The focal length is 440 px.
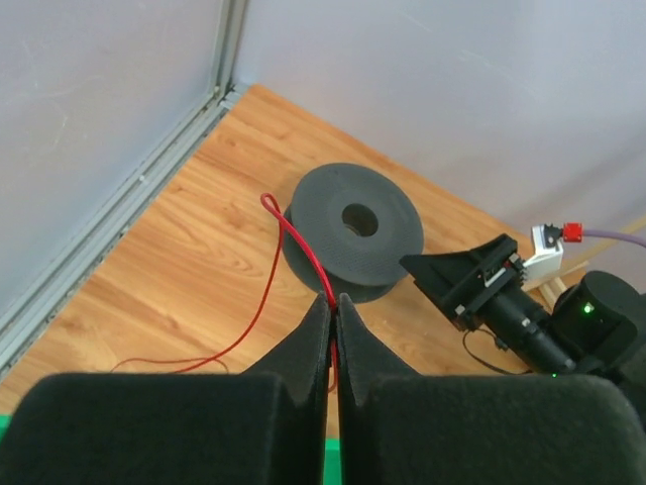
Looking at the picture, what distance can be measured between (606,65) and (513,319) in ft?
1.220

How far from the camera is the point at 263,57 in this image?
0.731 m

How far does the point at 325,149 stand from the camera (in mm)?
751

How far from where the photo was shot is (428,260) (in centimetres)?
49.1

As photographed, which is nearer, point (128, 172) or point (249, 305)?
point (249, 305)

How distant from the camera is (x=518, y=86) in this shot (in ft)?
2.011

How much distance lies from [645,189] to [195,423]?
81.1cm

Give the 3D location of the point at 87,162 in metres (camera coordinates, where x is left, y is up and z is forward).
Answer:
(0.277, 0.094, 0.518)

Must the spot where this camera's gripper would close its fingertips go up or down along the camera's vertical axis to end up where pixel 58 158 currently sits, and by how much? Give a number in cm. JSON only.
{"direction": "up", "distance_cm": 10.8}

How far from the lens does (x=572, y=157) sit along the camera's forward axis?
0.661 metres

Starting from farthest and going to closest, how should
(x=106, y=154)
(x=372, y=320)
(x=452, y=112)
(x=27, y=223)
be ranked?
(x=452, y=112)
(x=372, y=320)
(x=106, y=154)
(x=27, y=223)

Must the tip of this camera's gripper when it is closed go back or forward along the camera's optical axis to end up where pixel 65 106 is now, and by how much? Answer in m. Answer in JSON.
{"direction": "forward", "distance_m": 0.280}

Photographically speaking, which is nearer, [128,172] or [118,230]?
[118,230]

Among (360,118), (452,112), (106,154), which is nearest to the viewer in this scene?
(106,154)

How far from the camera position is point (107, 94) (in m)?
0.488

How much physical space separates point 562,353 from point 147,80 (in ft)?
1.864

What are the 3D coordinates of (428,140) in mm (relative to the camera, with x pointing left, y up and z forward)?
(-180, 172, 736)

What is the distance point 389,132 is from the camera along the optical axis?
2.473 feet

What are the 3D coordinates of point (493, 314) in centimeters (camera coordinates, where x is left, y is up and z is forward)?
(-17.9, -7.6, 45.2)

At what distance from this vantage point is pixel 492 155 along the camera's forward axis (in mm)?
711

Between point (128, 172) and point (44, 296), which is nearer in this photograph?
point (44, 296)

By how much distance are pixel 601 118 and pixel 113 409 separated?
2.382 ft

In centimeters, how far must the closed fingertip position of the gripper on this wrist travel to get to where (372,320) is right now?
47.8

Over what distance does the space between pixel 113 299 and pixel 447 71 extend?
54.6cm

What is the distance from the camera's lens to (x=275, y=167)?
2.277ft

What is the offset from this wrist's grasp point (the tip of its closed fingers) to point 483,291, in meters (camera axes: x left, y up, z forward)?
(-0.166, -0.032, 0.303)

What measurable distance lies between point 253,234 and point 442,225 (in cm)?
33.2
